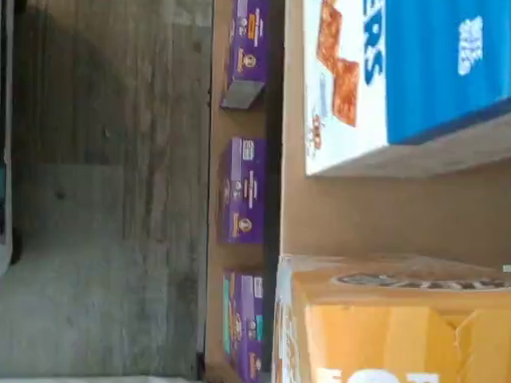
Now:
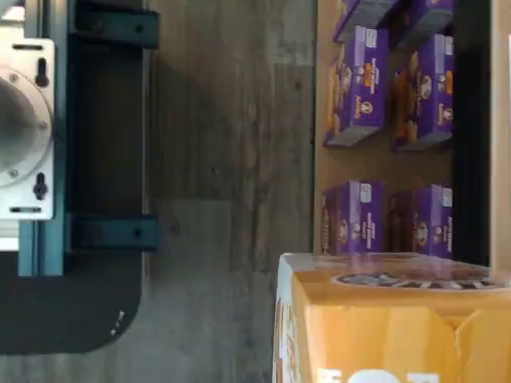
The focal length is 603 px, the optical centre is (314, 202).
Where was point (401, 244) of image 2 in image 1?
hidden
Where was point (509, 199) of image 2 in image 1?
[300, 106]
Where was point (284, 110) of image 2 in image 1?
[182, 72]
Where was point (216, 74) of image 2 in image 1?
[108, 32]
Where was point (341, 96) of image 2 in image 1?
[228, 51]
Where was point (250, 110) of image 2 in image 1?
[145, 71]
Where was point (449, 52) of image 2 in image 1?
hidden
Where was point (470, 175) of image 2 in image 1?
[274, 89]
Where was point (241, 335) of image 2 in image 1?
[133, 307]
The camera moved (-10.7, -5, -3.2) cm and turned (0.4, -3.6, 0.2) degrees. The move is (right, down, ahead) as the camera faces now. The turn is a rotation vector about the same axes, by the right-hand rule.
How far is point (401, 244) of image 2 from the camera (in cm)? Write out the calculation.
In image 1: hidden, so can't triangulate
Depth ≈ 95.7 cm
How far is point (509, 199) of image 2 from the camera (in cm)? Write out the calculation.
In image 1: (300, 106)
Lens distortion: small
Without the rotation = (300, 106) rotated by (-0.4, 3.6, -0.2) degrees = (338, 110)
Disparity in x = 338 - 509 = -171 px
Pixels from centre = 338 - 314 = 24 px
Depth = (focal length · move right - pixels from centre · move ahead) / disparity = (603 · (-10.7) - 24 · (-3.2)) / (-171) = (-6452.1 - (-76.8)) / (-171) = -6375.3 / (-171) = 37.3 cm
